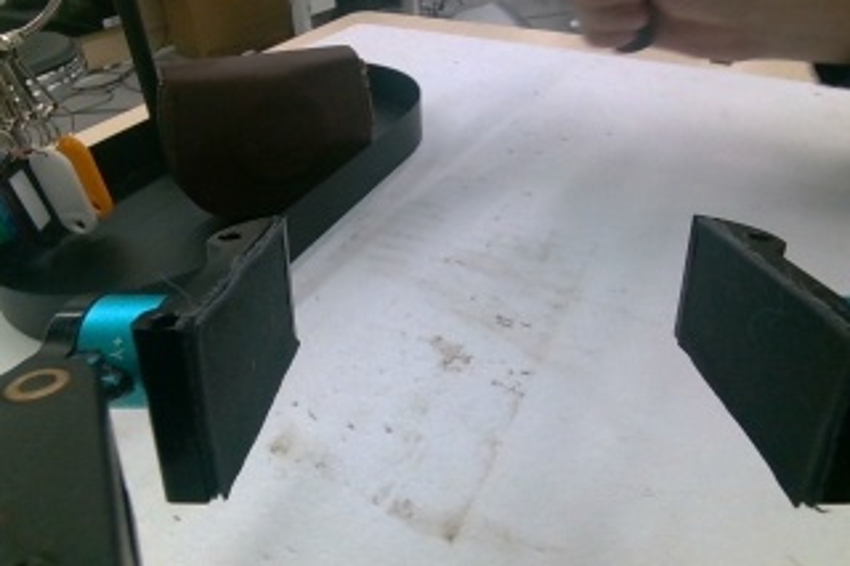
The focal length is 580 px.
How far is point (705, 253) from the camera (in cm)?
10.2
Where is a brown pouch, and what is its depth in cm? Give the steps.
Location: (264, 118)
Edges: (162, 146), (370, 123)
Size in pixels = sqrt((370 - 162)^2 + (146 - 123)^2) = 209 px
True size ≈ 11.1 cm
Depth = focal length * true size / size in pixels = 580 * 11.1 / 209 = 30.8 cm
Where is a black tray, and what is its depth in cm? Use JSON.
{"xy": [144, 248], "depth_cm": 31.0}
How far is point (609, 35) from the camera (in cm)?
32.3
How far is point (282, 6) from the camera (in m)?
2.583
